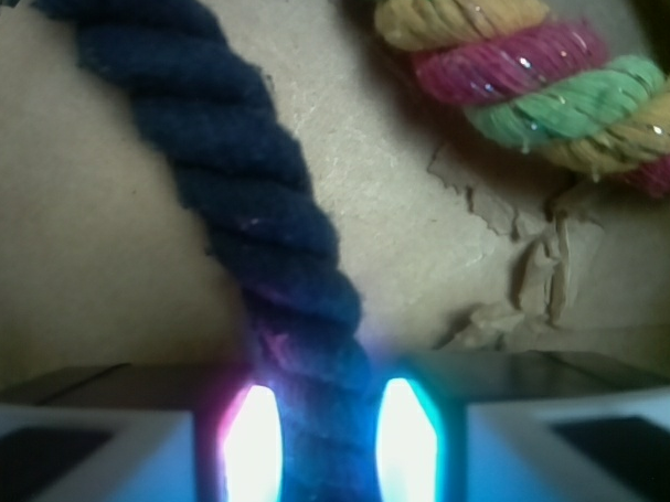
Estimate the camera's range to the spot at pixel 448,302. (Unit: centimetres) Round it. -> roughly 7 cm
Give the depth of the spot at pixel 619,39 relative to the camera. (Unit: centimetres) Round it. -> roughly 8 cm
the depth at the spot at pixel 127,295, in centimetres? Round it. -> roughly 6 cm
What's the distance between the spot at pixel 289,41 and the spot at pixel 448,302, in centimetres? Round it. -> roughly 6 cm
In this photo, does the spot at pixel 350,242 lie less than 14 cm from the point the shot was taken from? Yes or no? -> yes
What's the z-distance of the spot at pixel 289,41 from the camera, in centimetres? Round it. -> roughly 6 cm
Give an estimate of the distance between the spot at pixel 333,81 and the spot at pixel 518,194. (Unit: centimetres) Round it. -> roughly 4 cm
